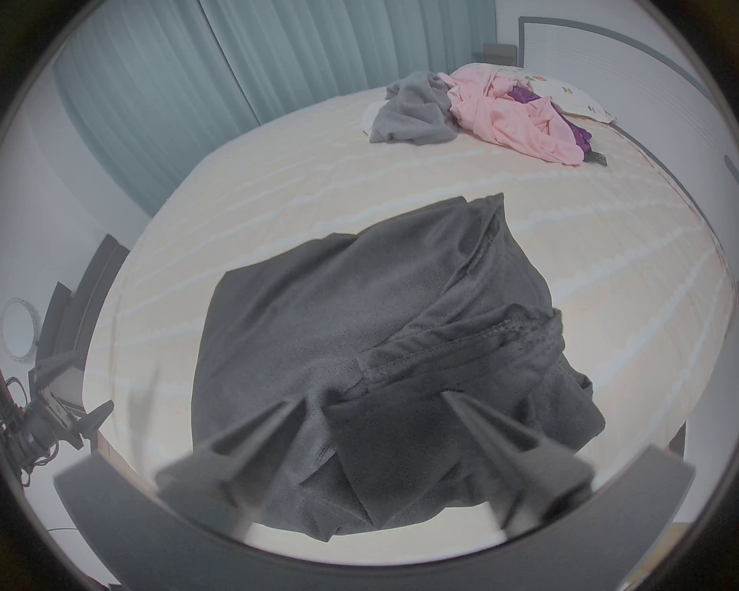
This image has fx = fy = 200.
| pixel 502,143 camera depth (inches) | 9.3 |
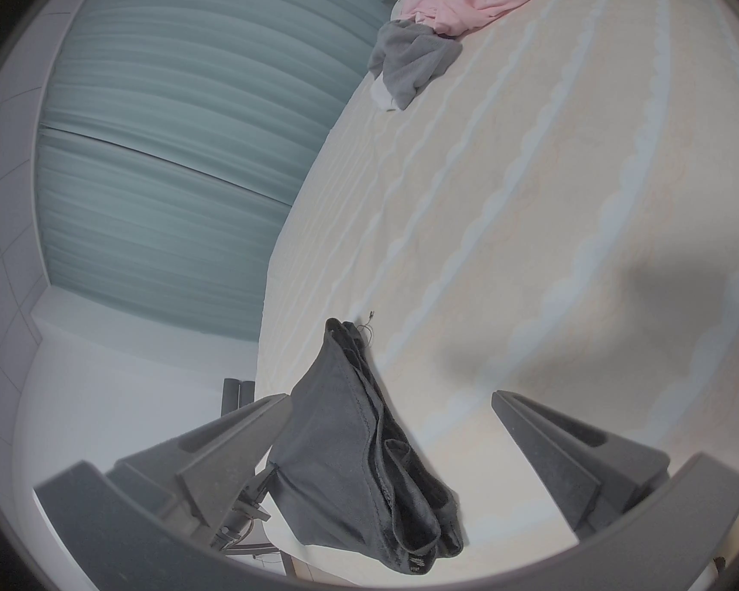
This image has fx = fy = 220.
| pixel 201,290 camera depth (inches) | 68.7 |
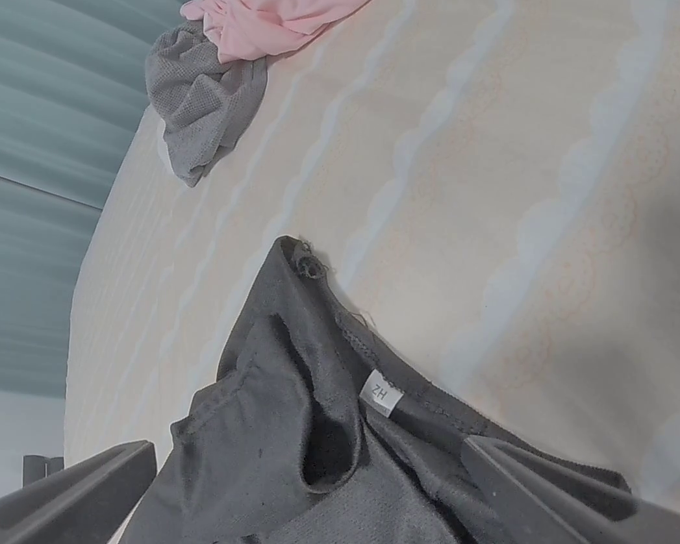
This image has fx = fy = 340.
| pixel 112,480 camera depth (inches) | 2.4 |
